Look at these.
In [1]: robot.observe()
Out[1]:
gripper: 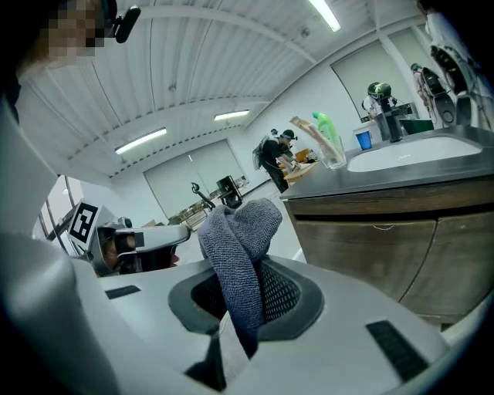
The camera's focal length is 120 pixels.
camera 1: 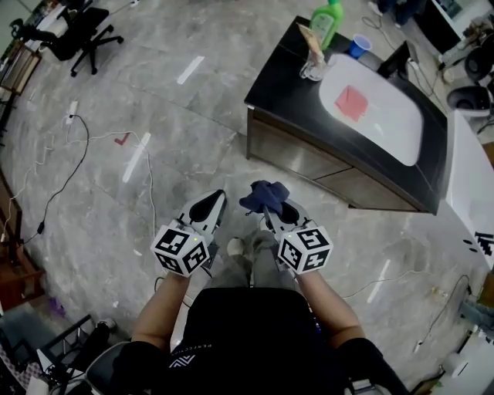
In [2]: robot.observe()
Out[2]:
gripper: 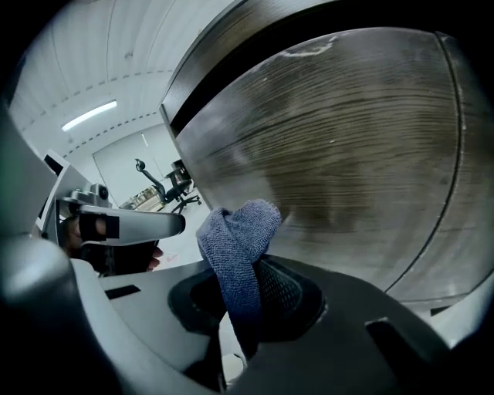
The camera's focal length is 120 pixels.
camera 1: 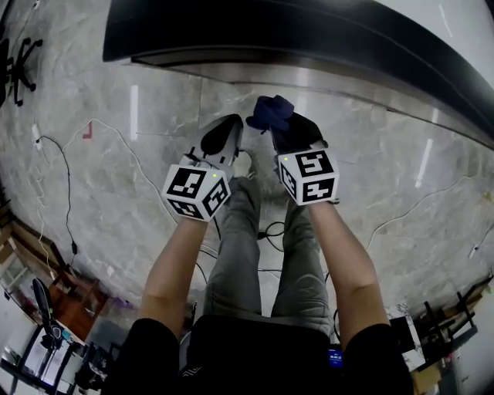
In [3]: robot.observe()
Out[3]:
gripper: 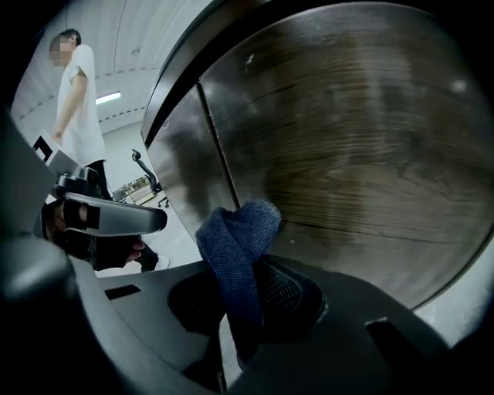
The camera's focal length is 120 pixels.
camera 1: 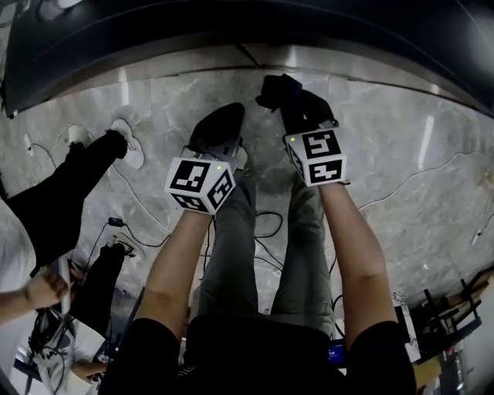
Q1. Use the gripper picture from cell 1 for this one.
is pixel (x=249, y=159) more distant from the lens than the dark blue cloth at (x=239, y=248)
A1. Yes.

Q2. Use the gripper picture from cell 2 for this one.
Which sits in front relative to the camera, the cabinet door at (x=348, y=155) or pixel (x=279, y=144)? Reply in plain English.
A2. The cabinet door at (x=348, y=155), it seems.

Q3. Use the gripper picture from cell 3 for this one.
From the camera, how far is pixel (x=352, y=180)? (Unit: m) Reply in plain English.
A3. The camera is 0.07 m from pixel (x=352, y=180).

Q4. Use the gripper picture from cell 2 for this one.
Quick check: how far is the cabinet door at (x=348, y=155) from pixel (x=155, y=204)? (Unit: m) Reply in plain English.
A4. Roughly 4.06 m.

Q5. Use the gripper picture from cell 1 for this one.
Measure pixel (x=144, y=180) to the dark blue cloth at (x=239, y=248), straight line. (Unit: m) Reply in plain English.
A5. The distance is about 4.53 m.

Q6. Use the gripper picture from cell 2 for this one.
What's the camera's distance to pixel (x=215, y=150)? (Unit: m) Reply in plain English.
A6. Roughly 0.15 m from the viewpoint.

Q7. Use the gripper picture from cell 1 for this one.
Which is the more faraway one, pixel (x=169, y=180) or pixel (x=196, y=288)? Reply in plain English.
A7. Pixel (x=169, y=180) lies farther out.

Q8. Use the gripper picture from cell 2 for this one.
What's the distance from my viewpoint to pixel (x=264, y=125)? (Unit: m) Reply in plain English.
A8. Roughly 0.10 m from the viewpoint.

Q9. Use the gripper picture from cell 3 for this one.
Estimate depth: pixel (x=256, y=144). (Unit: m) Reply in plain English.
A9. That's 0.11 m.

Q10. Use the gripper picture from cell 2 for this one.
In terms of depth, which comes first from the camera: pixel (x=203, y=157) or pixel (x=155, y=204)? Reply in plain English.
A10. Pixel (x=203, y=157) is closest.

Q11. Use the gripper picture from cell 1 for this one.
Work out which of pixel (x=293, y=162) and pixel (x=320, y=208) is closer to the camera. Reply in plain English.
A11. Going with pixel (x=320, y=208).

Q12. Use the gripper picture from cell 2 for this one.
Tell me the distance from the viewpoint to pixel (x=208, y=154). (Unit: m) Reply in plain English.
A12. Its depth is about 0.17 m.

